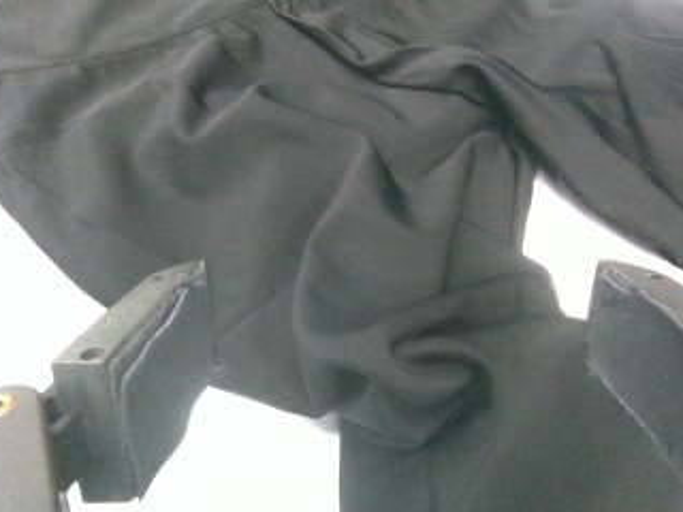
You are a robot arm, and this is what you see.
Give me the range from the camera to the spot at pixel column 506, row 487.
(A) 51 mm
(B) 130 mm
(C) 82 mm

(B)

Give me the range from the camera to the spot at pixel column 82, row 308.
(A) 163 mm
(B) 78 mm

(A)

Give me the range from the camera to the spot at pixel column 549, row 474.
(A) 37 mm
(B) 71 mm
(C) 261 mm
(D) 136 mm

(D)

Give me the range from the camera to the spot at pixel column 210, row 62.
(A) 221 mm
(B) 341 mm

(A)

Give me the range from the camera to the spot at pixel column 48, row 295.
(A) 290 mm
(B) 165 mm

(B)

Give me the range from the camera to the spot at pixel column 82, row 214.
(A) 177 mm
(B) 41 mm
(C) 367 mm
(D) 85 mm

(A)

